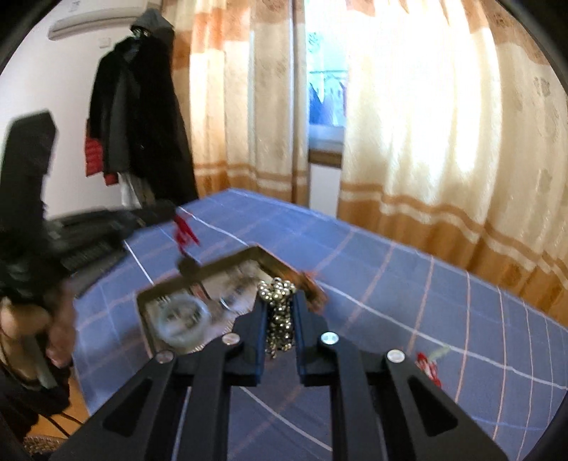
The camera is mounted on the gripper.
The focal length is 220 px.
**For this photo, is the blue checked tablecloth at (x=390, y=283) or the open tin at (x=149, y=294) closer to the camera?**
the open tin

**How far does the surface at (x=404, y=351) lie from the point of view of this shot?**
20.3 cm

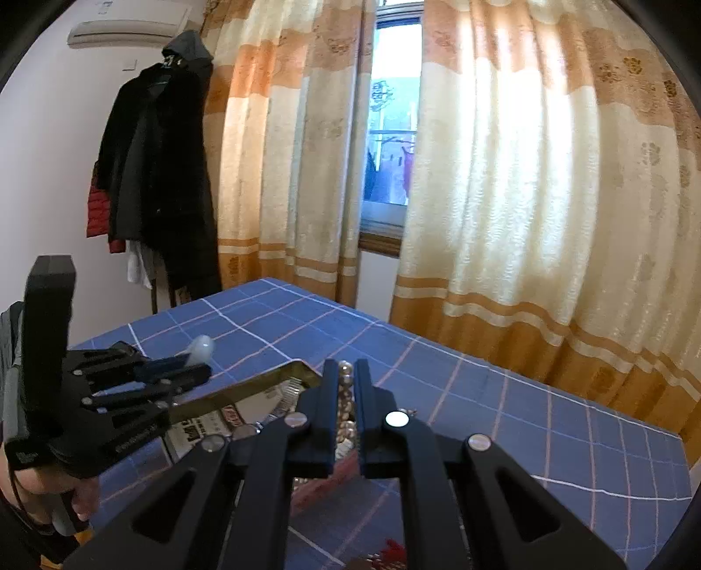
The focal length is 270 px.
**For this photo, is the surface at (x=190, y=161) or the surface at (x=192, y=282) closer to the camera?**
the surface at (x=190, y=161)

**How far does the surface at (x=398, y=210) lie from the point of view of this shot?**
90.5 cm

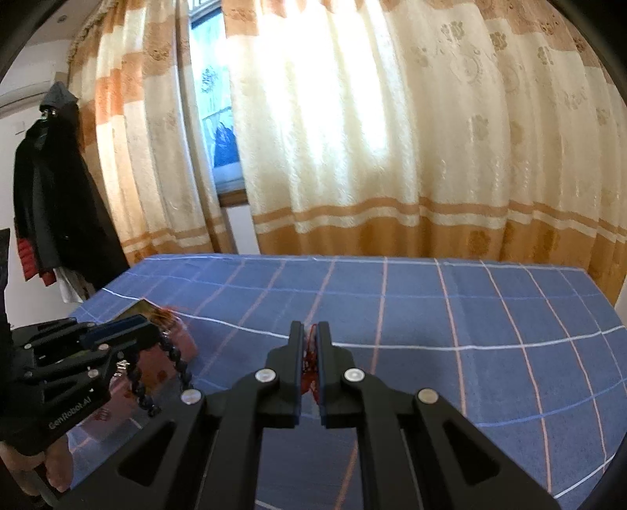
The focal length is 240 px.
**For this photo, is the table at (x=431, y=314) or the surface at (x=253, y=201) closer to the camera?**
the table at (x=431, y=314)

**How far does the surface at (x=232, y=409) lie from the point of view of this shot?**
5.8 cm

